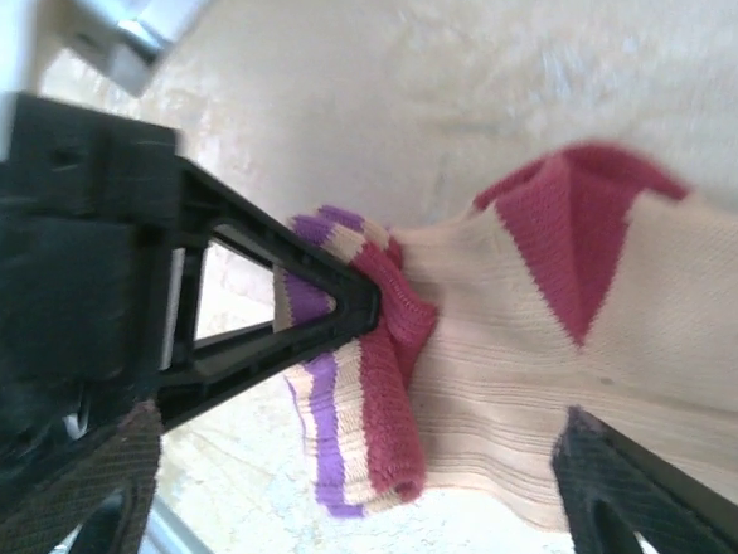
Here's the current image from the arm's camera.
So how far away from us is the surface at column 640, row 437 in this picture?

13.0 centimeters

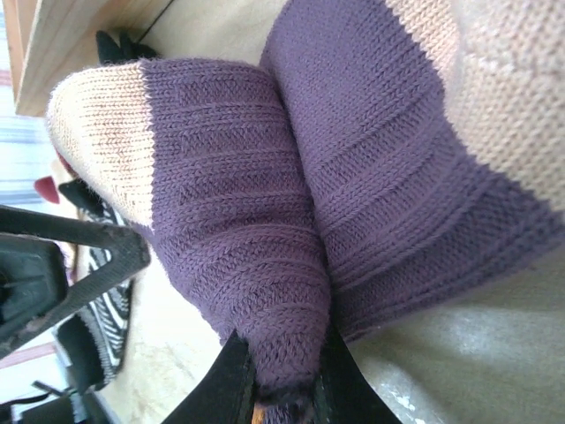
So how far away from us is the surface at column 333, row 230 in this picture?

8.4 centimeters

